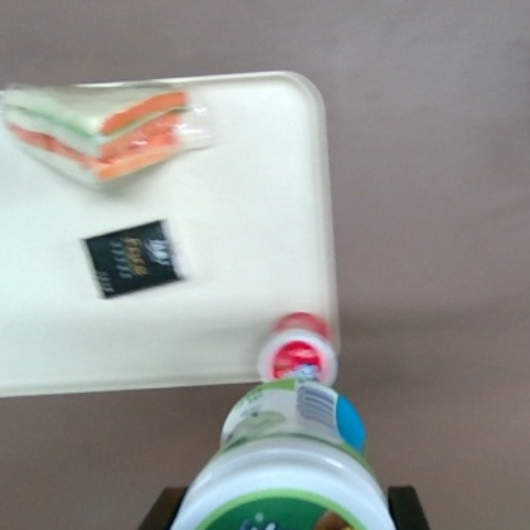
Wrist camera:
Could you tell me the width of the small black packet at pixel (135,259)? Round it. Answer: About 3 inches across.
what depth is the small black packet at pixel (135,259) at
Round it. Answer: It's about 19 inches away.
